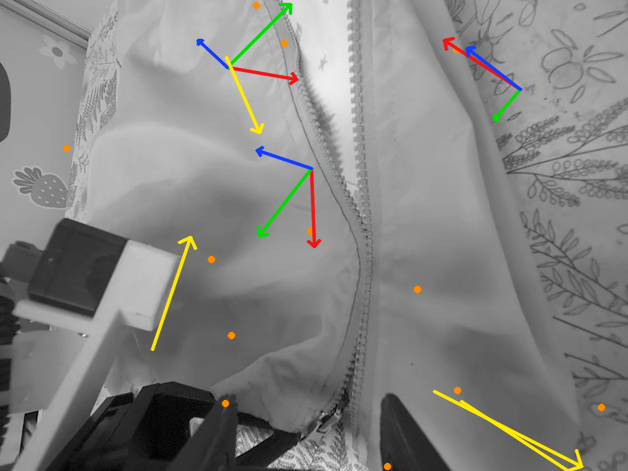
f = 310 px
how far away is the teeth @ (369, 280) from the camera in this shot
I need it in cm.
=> 14.2 cm
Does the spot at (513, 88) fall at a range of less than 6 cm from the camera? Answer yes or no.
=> No
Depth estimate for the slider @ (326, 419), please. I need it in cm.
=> 17.0 cm
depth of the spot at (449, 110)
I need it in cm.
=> 11.9 cm
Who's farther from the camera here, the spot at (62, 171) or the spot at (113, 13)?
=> The spot at (62, 171)
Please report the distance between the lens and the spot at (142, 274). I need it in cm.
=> 11.5 cm
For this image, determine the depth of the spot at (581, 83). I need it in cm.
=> 12.3 cm
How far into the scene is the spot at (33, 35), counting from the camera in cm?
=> 62.4 cm
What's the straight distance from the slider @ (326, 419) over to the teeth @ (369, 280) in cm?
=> 8.3 cm
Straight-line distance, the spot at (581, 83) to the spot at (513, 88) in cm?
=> 2.3 cm
